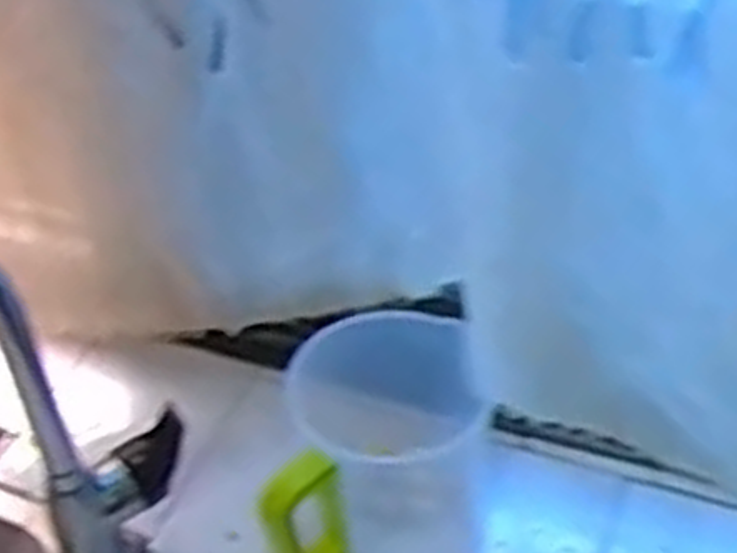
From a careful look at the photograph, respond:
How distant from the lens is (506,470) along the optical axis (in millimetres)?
932

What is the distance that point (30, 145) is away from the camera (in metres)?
1.080

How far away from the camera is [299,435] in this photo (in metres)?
0.874

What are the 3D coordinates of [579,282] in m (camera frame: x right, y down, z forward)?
(0.130, 0.003, 0.800)

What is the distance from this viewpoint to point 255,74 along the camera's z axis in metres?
0.804

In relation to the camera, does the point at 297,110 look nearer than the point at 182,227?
Yes

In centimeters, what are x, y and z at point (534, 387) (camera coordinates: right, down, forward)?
(10.9, 7.3, 85.7)

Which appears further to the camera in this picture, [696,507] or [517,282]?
[696,507]

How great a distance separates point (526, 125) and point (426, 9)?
0.091 m

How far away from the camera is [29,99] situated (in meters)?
1.000

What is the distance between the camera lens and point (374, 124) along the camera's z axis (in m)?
0.807

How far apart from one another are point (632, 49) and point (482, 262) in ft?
0.626

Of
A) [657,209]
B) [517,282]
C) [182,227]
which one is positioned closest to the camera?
[657,209]

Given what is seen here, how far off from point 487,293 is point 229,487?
9.48 inches

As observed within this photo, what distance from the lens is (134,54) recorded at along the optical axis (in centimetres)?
78.9

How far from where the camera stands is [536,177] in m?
0.765

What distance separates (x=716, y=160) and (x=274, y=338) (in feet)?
1.246

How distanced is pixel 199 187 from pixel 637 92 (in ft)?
1.058

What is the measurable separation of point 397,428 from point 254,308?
14.7 centimetres

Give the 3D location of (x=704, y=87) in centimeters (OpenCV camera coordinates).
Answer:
(18.3, -10.4, 70.0)

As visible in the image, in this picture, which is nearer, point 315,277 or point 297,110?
point 297,110

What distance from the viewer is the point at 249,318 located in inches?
37.76

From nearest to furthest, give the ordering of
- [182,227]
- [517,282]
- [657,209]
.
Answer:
1. [657,209]
2. [517,282]
3. [182,227]
